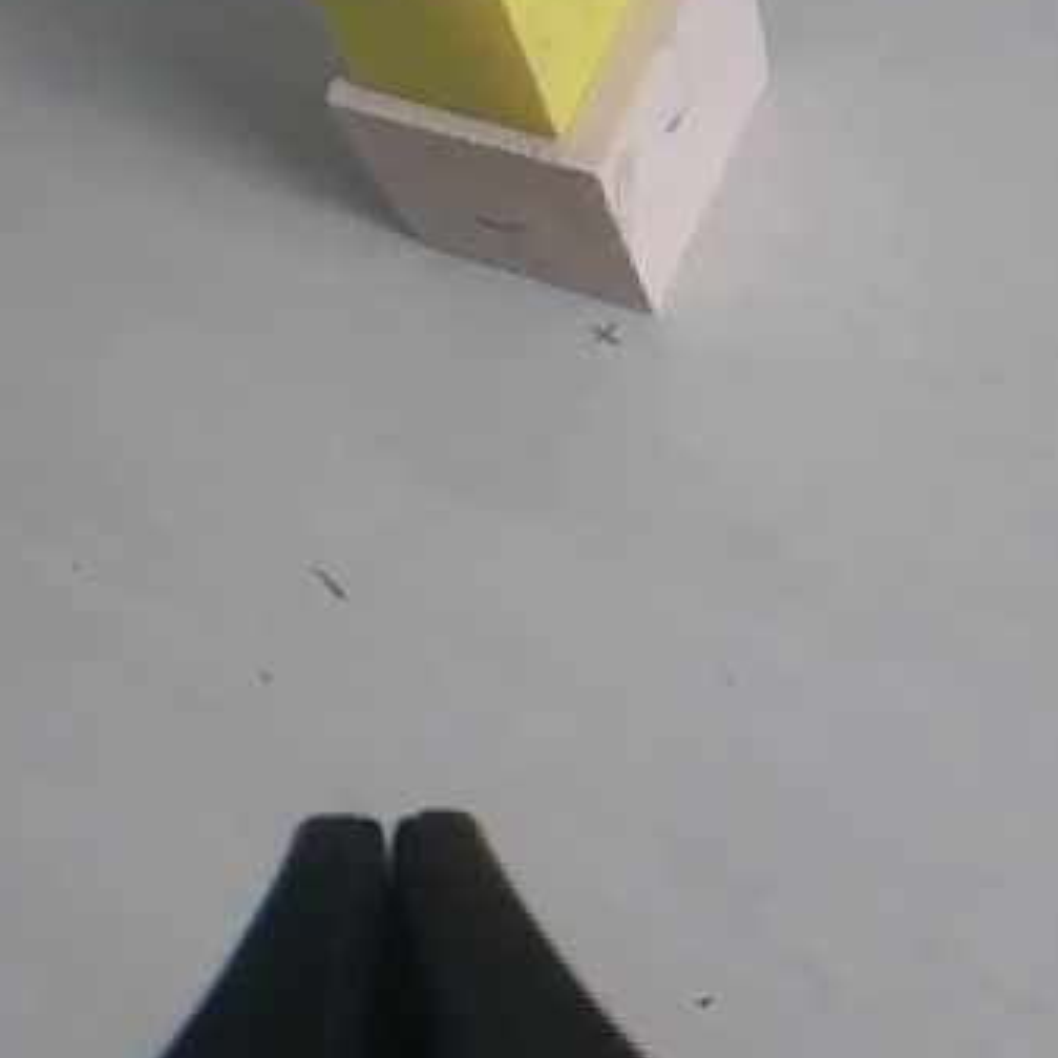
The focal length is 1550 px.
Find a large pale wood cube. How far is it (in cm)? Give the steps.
Location: (587, 212)
Edges: (420, 238), (761, 40)
Span in pixels = sqrt((761 - 420)**2 + (238 - 40)**2) = 394 px
Actual span ~ 10.9 cm
Distance = focal length * actual span / span in pixels = 1550 * 10.9 / 394 = 42.9 cm
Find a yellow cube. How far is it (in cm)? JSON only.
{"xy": [495, 26], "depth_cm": 33.7}
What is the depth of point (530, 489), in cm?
43.7
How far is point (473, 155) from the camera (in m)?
0.39
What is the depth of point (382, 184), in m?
0.44
